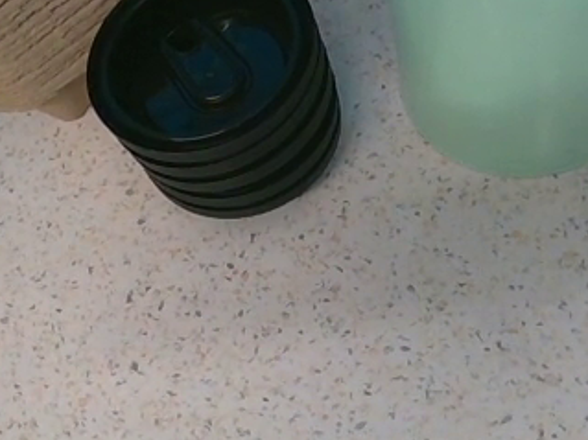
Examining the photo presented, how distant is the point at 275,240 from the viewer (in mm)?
312

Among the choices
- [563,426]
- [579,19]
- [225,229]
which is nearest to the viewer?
[579,19]

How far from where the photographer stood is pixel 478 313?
0.917 feet

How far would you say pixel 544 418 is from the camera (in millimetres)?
259

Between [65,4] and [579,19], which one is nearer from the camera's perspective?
[579,19]

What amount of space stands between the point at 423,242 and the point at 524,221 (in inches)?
1.60

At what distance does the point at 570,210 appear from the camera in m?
0.287

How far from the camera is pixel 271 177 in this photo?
0.918ft

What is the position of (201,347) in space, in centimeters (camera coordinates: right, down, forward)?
(-3.9, 5.3, 30.0)

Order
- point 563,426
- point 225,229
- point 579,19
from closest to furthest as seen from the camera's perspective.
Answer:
point 579,19 < point 563,426 < point 225,229

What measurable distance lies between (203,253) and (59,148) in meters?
0.102

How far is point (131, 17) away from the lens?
0.942ft

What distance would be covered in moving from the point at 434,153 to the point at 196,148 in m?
0.110

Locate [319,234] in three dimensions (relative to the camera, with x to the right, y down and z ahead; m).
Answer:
(0.011, 0.006, 0.308)

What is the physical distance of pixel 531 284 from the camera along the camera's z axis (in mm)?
280

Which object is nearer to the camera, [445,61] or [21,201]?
[445,61]

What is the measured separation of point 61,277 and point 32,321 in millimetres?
24

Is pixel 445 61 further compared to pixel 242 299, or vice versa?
pixel 242 299

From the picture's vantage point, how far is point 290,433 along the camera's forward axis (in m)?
0.277

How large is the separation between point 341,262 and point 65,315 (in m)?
0.127

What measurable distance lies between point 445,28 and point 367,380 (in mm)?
133

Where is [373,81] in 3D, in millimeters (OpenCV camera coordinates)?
(36, -63, 333)

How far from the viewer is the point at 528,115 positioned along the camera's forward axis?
0.256 m
